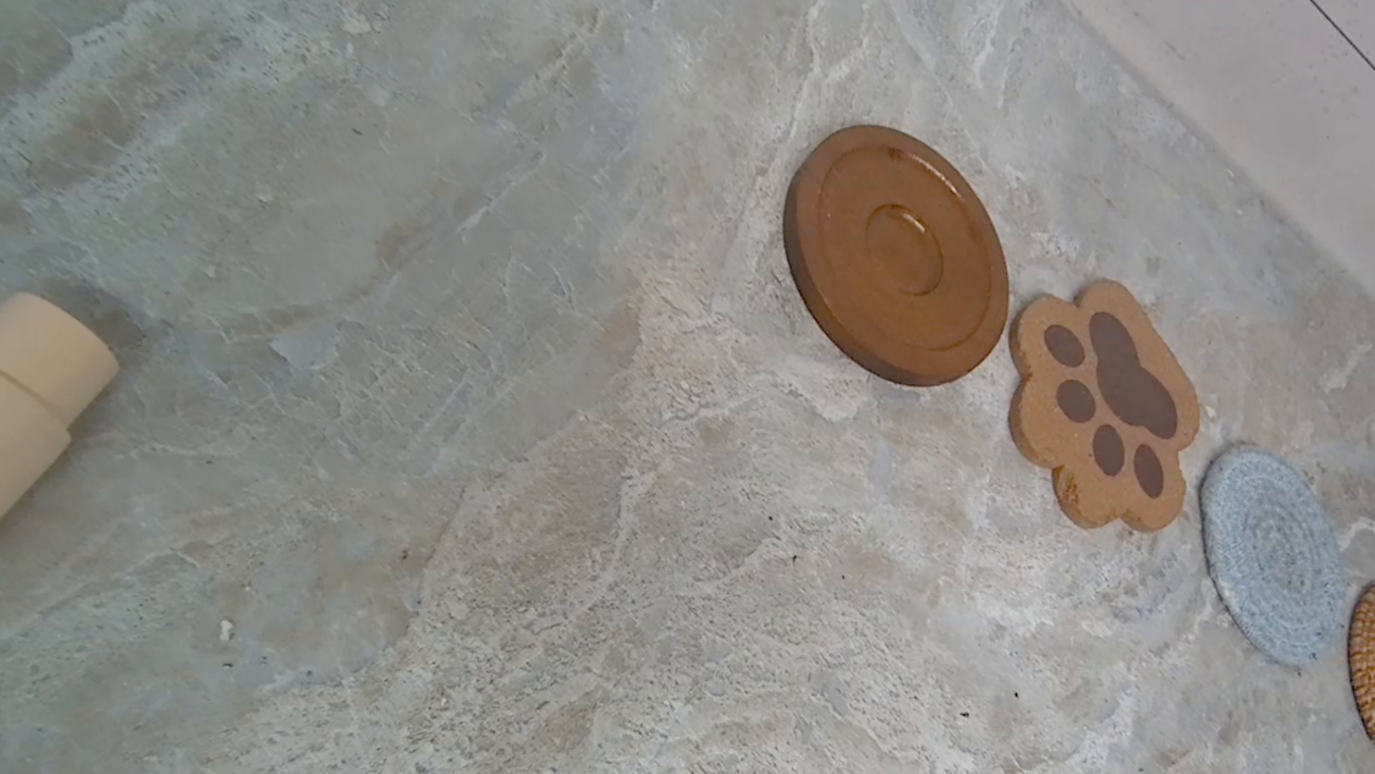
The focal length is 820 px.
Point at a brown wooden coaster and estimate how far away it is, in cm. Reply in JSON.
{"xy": [896, 256], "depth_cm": 35.3}
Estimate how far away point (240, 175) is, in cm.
24.5
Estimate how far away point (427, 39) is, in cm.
28.3
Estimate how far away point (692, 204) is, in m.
0.316
